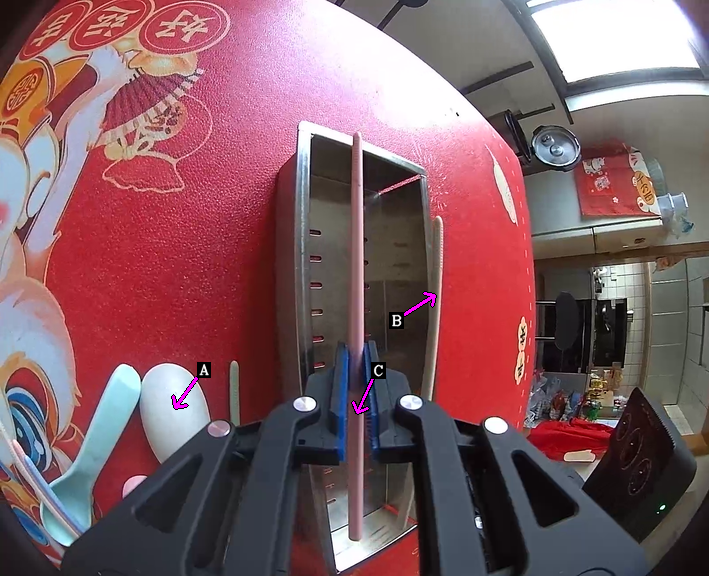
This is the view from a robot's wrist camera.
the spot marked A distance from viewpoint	10 centimeters
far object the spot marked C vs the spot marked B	the spot marked B
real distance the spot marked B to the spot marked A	16 centimeters
